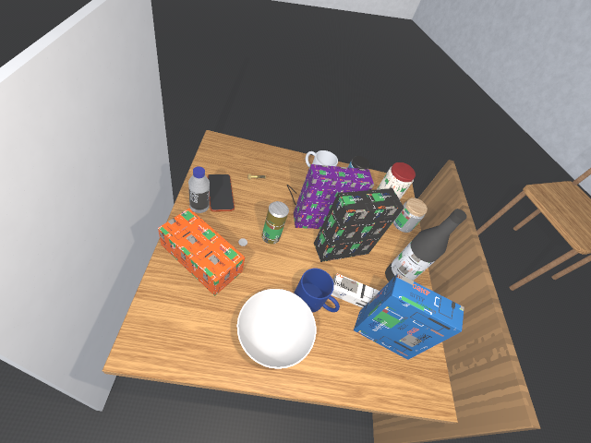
Please report the distance between the lens and the box at (325,192). (Unit: m) Round it. Answer in JSON. -> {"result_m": 0.85}
Find the distance between the jar at (398,178) and the camera. (Unit: m) Round it. Answer in JSON. -> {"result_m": 1.00}
What's the depth of the spot at pixel (200,235) in this frame (m)? Round it. Answer in JSON. -> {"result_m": 0.79}
Give me the range from the camera to the phone at (221,193). (Unit: m) Round it. Answer in JSON. -> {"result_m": 0.98}
I'd like to know which is nearer the camera: the spot at pixel (242,440) or the spot at pixel (294,334). Answer in JSON. -> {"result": "spot at pixel (294,334)"}
How far is the phone at (221,193) to the jar at (398,178) (m)? Round it. Answer in JSON. -> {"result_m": 0.55}
how far between the box at (325,192) and the spot at pixel (200,235)
(Unit: m) Round it. Answer in JSON. -> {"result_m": 0.34}
Taking the spot at pixel (287,349) as the reference, how far behind it is the spot at pixel (564,243) in depth (m)? Round it. Answer in JSON. -> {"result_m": 1.52}
